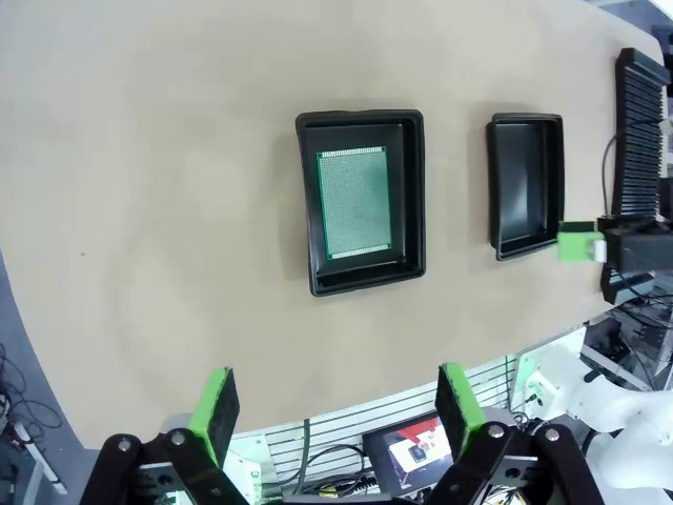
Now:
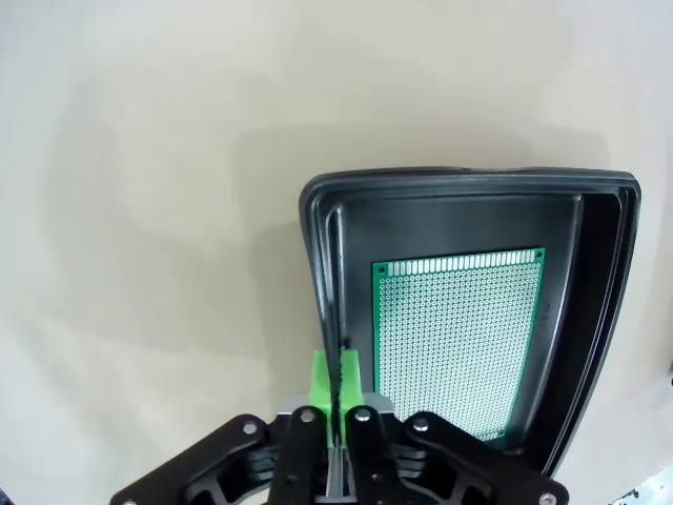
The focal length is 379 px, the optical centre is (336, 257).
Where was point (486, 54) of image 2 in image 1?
[346, 76]
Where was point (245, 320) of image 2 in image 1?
[253, 178]
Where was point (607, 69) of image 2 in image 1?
[403, 77]
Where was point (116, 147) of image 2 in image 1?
[206, 107]
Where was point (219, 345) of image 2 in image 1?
[240, 191]
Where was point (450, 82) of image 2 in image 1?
[331, 88]
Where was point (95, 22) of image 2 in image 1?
[198, 56]
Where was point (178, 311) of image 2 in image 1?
[224, 175]
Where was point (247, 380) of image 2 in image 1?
[251, 209]
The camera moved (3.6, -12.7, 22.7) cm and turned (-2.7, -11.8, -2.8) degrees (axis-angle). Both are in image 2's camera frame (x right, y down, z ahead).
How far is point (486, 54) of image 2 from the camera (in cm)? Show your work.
Match in image 1: (346, 76)
Lens distortion: too large to triangulate
Depth by eye: about 12.6 cm
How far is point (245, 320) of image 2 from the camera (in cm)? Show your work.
Match in image 1: (253, 178)
Lens distortion: small
Corrected for the turn = (253, 178) rotated by (2.7, 11.8, 2.8) degrees = (336, 159)
Parallax in y = 159 - 320 = -161 px
Pixels from centre = 159 - 257 = -98 px
Depth = (focal length * move down - pixels from centre * move ahead) / parallax = (379 * (-12.7) - (-98) * 22.7) / (-161) = (-4813.3 - (-2224.6)) / (-161) = -2588.7 / (-161) = 16.1 cm
